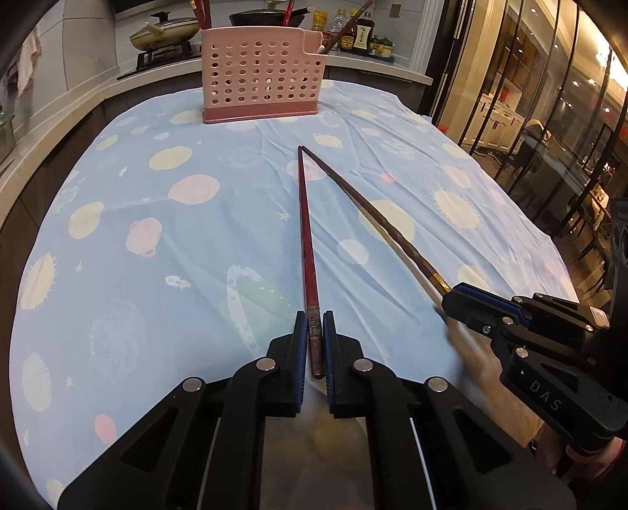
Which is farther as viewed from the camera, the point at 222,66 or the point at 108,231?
the point at 222,66

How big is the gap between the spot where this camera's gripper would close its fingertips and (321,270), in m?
0.040

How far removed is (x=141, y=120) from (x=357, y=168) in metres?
0.386

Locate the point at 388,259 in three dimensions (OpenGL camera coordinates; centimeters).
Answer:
(5.6, -0.3, -17.5)

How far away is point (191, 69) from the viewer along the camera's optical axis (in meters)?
0.505

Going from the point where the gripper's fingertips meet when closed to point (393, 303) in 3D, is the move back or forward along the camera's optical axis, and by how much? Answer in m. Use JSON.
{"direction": "forward", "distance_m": 0.022}

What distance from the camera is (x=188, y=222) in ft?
0.557

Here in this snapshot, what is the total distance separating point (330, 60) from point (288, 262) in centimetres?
84.6

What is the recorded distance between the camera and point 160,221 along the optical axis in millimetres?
167

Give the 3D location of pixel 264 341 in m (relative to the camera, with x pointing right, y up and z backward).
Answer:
(-0.028, -0.048, -0.126)

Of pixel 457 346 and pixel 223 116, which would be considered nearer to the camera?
pixel 457 346

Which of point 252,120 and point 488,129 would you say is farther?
point 488,129

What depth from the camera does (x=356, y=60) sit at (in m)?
0.672

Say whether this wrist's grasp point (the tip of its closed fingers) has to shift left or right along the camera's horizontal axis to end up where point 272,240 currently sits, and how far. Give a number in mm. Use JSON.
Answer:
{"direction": "left", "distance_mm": 30}

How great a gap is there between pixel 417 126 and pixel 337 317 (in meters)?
0.427

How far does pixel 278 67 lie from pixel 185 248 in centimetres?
28.1

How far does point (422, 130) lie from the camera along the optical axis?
385 mm

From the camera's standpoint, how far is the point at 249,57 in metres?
0.232

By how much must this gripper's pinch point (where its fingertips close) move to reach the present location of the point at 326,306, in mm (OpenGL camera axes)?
(8, 4, -14)

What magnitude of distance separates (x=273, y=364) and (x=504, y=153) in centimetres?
440.0

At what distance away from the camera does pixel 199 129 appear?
0.897 feet

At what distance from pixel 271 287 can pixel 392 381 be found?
0.097 metres

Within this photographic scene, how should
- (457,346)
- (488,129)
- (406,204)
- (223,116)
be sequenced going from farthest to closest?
(488,129) > (223,116) > (406,204) > (457,346)

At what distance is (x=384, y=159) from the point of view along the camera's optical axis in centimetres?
27.3

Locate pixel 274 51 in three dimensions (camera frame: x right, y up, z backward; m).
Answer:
(-0.054, 0.274, -0.237)

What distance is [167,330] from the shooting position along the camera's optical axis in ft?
0.391

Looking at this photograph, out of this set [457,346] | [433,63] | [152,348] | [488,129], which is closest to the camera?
[152,348]
